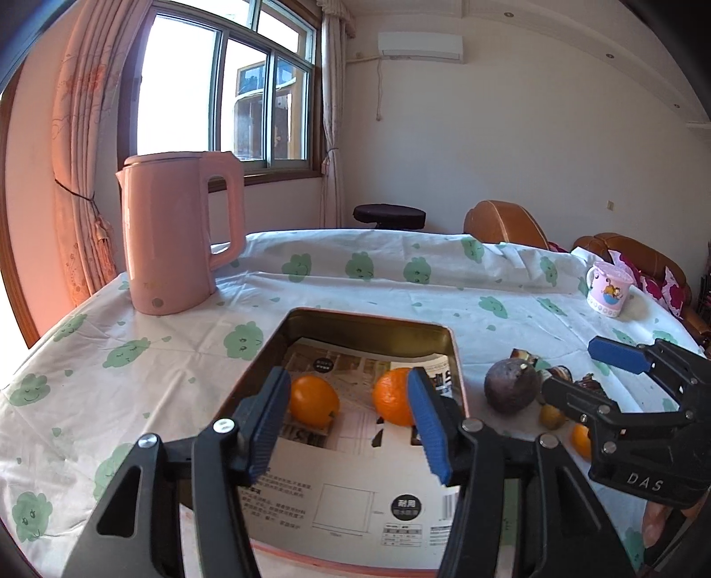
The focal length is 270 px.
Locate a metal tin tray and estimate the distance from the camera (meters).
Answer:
(369, 323), 0.245 meters

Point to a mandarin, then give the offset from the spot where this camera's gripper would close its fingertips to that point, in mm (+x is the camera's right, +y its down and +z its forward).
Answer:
(393, 397), offset (32, 28, 45)

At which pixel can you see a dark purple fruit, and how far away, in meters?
[511, 386], 0.177 meters

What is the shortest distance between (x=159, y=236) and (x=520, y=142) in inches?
107.31

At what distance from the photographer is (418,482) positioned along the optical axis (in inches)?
5.69

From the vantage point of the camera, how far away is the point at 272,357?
0.709 feet

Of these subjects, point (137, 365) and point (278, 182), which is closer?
point (137, 365)

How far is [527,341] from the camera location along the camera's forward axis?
0.927 feet

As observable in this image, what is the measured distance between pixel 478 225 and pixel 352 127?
1.53 m

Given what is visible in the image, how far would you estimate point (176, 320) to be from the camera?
299 mm

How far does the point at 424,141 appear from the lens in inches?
81.83

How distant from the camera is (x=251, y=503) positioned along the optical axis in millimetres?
126

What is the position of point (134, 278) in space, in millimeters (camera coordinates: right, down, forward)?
(-290, -36, 286)

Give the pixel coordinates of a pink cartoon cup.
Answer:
(609, 288)

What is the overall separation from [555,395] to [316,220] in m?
2.34

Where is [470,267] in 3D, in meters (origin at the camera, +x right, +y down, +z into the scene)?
(0.208, -0.062, 0.425)

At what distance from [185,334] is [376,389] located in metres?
0.23

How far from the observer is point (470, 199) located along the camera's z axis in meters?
2.19

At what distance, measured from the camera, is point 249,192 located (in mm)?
1411

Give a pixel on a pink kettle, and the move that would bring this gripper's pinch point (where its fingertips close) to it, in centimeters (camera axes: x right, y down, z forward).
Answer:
(178, 231), offset (-21.8, -12.8, 16.1)

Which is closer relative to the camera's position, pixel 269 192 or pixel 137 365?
pixel 137 365

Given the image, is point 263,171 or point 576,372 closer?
point 576,372
